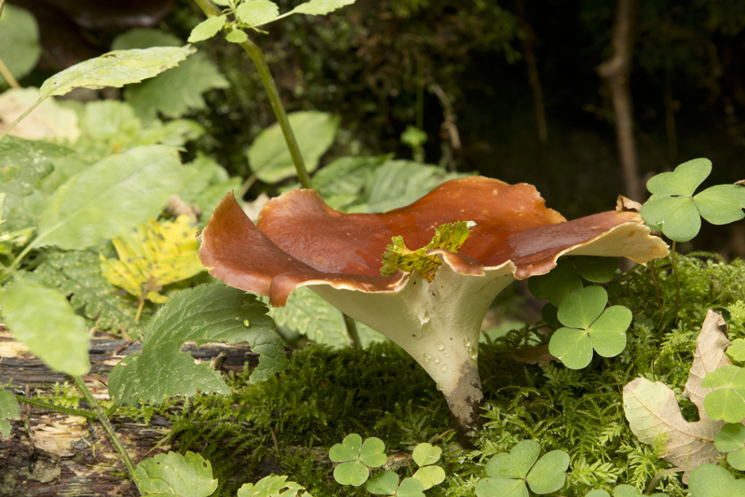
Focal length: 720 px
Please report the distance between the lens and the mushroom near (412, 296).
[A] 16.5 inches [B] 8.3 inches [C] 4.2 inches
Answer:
B
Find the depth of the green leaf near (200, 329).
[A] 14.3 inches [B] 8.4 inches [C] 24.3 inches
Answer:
B
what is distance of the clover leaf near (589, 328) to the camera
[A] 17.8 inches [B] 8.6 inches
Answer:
B
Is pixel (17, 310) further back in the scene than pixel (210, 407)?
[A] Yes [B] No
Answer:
B
